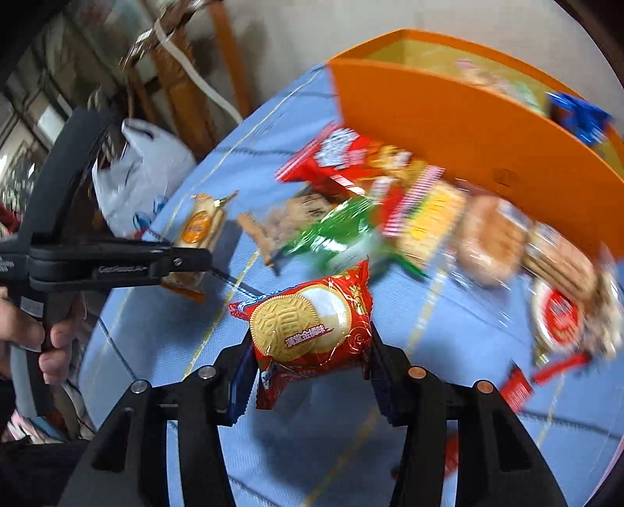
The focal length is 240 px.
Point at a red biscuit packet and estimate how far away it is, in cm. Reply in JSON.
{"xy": [311, 328], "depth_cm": 9.8}
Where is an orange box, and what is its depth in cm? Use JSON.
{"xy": [488, 139], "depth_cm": 12.3}
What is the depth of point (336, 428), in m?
0.138
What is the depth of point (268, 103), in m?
0.346
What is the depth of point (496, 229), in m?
0.136
